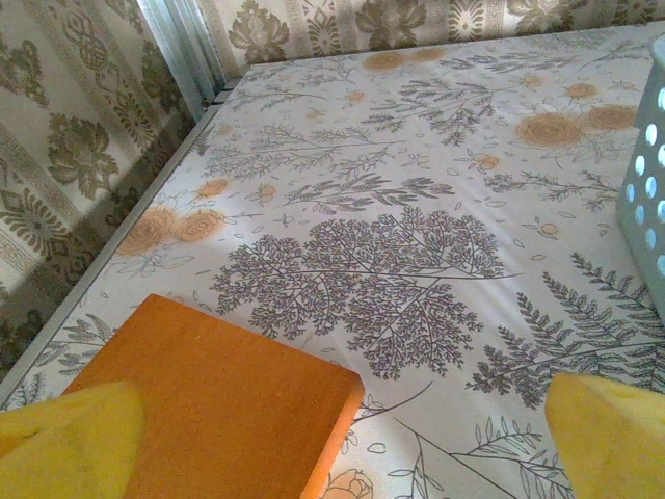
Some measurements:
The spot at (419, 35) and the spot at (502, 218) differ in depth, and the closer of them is the spot at (502, 218).
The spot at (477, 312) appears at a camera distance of 186 mm.
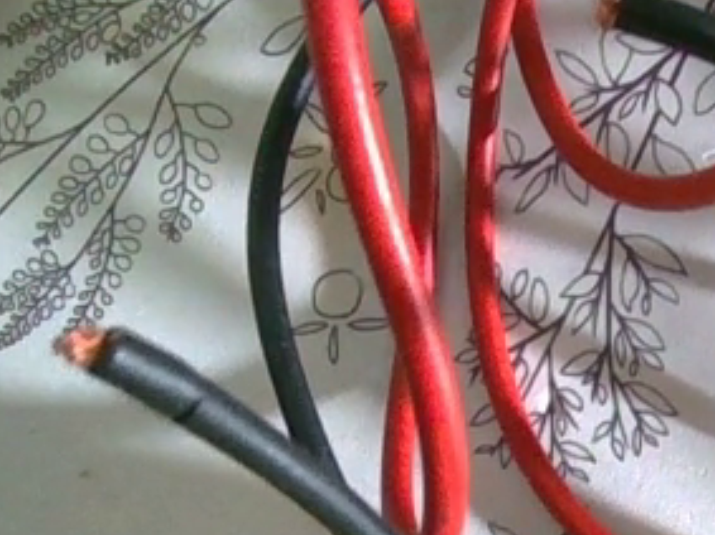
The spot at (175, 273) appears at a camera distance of 117 mm.
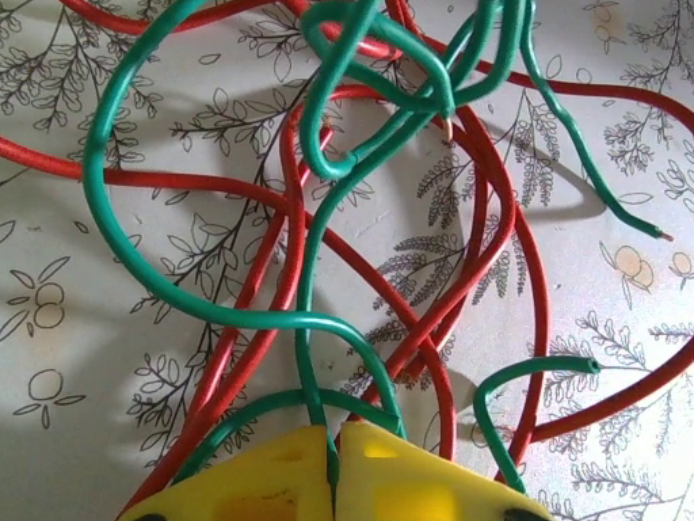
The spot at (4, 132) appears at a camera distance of 104 mm.
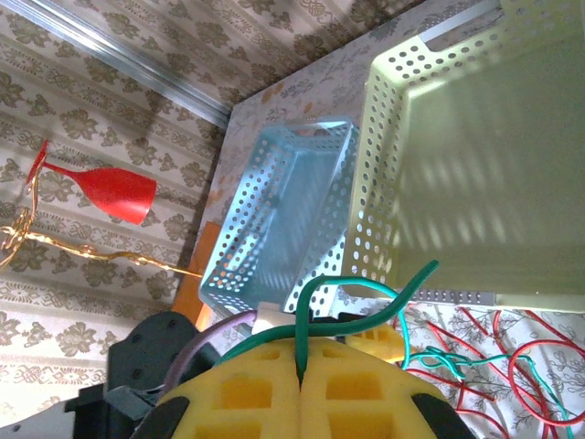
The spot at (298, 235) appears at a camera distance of 549 mm.
